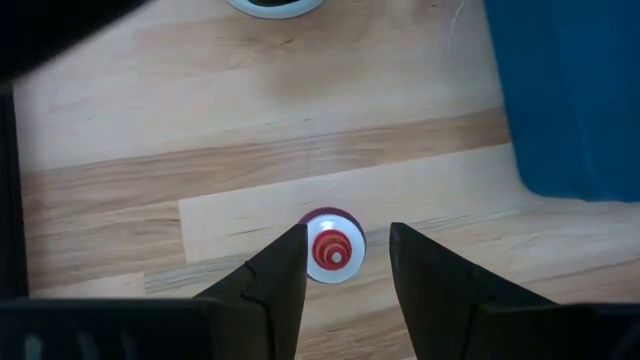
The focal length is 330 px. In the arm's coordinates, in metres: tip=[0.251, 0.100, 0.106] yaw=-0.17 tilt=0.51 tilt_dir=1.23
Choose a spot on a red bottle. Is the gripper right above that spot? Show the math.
Red bottle: pixel (333, 248)
Going straight down, the gripper lands at: (344, 238)
Error right in the picture: about -0.004 m
Error up in the picture: about -0.004 m
Picture right, in the arm's axes = (cos(yaw), sin(yaw)) = (cos(-0.17), sin(-0.17)) = (0.986, -0.169)
Picture up, in the arm's axes = (-sin(yaw), cos(yaw)) = (0.169, 0.986)
Move = error right * picture right + error up * picture up = -0.004 * (0.986, -0.169) + (-0.004) * (0.169, 0.986) = (-0.005, -0.003) m
New position = tip + move = (0.251, 0.100) + (-0.005, -0.003) = (0.246, 0.097) m
Distance to move = sqrt((-0.005)^2 + (-0.003)^2) = 0.006 m
Lined up (within 0.02 m)? 0.006 < 0.02, so yes
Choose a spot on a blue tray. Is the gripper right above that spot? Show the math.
Blue tray: pixel (570, 95)
Going straight down, the gripper lands at: (344, 238)
Error right in the picture: about 0.128 m
Error up in the picture: about 0.075 m
Picture right, in the arm's axes = (cos(yaw), sin(yaw)) = (cos(-0.17), sin(-0.17)) = (0.986, -0.169)
Picture up, in the arm's axes = (-sin(yaw), cos(yaw)) = (0.169, 0.986)
Move = error right * picture right + error up * picture up = 0.128 * (0.986, -0.169) + 0.075 * (0.169, 0.986) = (0.139, 0.052) m
New position = tip + move = (0.251, 0.100) + (0.139, 0.052) = (0.390, 0.152) m
Distance to move = sqrt(0.139^2 + 0.052^2) = 0.148 m
Lined up (within 0.02 m)? 0.148 >= 0.02, so no
